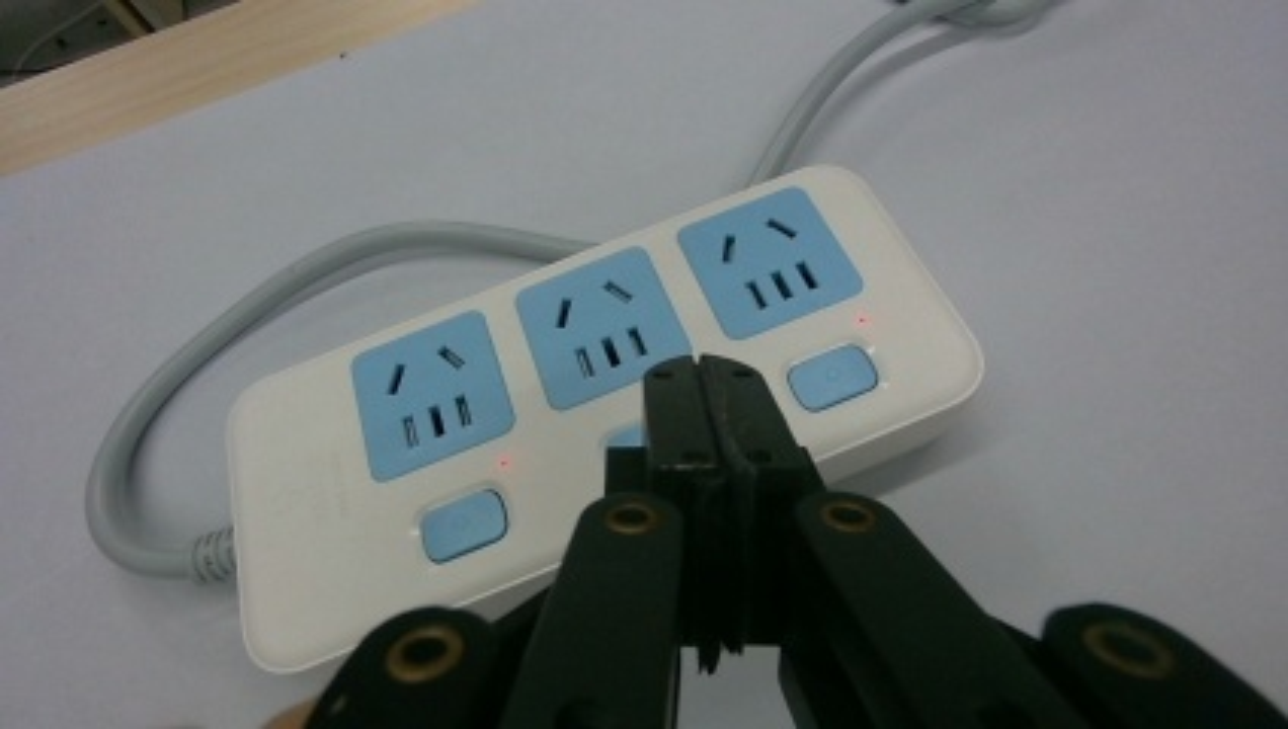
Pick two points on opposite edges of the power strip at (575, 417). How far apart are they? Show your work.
Real size ≈ 16.3 cm
Endpoints: (238, 545), (931, 282)
Apparent size = √((931 − 238)² + (545 − 282)²) = 741 px
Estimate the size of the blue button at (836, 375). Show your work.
Real size ≈ 1.8 cm
Endpoints: (794, 394), (869, 361)
Apparent size = √((869 − 794)² + (394 − 361)²) = 82 px
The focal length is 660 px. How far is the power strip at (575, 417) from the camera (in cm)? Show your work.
Depth = focal length × real size / apparent size = 660 × 16.3 / 741 = 14.5 cm
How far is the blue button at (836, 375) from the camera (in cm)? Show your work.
Depth = focal length × real size / apparent size = 660 × 1.8 / 82 = 14.5 cm
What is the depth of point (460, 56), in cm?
24.8
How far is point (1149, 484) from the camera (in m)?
0.153
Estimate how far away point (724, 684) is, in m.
0.143
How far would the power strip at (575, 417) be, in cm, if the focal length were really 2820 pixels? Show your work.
Depth = focal length × real size / apparent size = 2820 × 16.3 / 741 = 62.0 cm
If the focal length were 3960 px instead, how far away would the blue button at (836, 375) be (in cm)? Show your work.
Depth = focal length × real size / apparent size = 3960 × 1.8 / 82 = 86.9 cm
